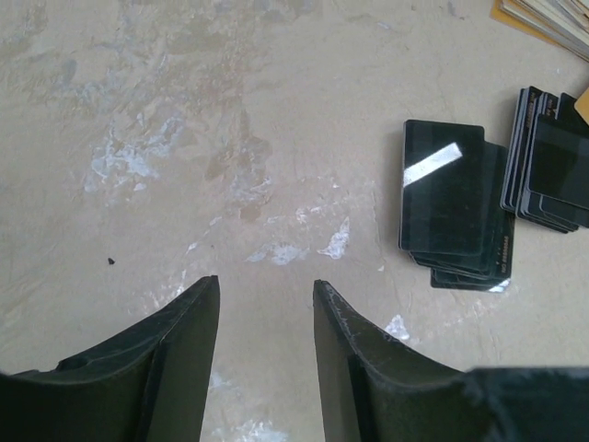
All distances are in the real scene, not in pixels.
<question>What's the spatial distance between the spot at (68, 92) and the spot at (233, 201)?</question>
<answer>13.3 cm</answer>
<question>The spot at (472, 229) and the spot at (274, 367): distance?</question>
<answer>15.7 cm</answer>
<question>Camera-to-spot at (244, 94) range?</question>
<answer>27.2 cm</answer>
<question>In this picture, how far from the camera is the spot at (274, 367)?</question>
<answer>25.8 cm</answer>
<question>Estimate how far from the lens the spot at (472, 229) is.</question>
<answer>25.7 cm</answer>
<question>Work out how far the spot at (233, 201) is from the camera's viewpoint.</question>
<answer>26.5 cm</answer>
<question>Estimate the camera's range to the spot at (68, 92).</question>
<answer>26.1 cm</answer>
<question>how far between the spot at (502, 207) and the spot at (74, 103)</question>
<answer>29.5 cm</answer>
